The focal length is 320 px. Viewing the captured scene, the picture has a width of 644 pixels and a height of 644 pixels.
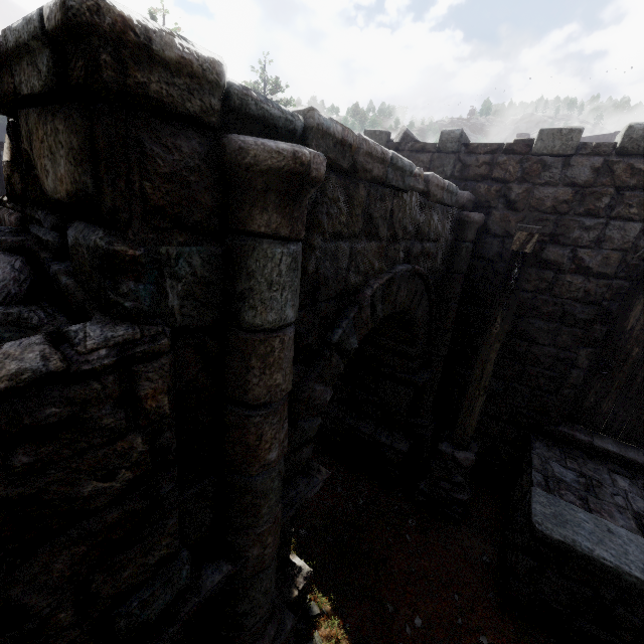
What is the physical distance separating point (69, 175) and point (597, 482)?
6967mm

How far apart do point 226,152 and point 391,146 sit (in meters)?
5.49

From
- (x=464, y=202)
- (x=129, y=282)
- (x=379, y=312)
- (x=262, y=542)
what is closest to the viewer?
(x=129, y=282)

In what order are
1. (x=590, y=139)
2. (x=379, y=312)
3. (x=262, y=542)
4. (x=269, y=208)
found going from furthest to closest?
(x=590, y=139)
(x=379, y=312)
(x=262, y=542)
(x=269, y=208)

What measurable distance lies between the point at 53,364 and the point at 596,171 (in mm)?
6370

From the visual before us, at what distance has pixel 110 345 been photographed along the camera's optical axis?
128 centimetres

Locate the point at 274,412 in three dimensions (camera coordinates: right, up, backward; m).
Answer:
(-0.31, -0.58, -2.07)

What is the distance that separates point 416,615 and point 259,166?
5.27m

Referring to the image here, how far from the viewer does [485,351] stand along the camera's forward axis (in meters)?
4.83

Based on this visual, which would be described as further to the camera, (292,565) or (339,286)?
(292,565)

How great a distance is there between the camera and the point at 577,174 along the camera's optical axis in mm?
4695

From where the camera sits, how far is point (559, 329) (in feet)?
17.4

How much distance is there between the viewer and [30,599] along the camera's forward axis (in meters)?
1.29

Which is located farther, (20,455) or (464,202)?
(464,202)

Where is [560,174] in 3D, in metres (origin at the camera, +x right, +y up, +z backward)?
(3.56, 2.19, -4.79)

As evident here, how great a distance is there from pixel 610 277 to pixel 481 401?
2643 mm

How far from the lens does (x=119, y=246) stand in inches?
51.2

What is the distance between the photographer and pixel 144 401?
1435 millimetres

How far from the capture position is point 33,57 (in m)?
1.25

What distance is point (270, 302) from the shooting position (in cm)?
178

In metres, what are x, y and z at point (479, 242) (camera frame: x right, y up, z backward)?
(2.73, 1.39, -5.59)

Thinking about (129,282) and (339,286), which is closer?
(129,282)

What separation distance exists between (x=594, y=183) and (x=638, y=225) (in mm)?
832
